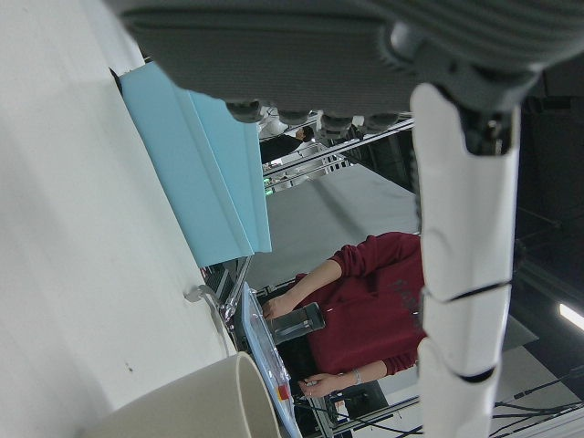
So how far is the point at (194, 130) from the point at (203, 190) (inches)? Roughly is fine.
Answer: ~3 inches
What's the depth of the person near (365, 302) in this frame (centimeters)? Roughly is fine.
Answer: ~153 centimeters
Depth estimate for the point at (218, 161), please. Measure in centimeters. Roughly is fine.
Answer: ~62 centimeters
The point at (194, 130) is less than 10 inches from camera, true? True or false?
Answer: false
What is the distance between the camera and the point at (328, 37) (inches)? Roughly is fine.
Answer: ~3 inches
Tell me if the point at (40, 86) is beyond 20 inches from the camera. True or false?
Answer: false
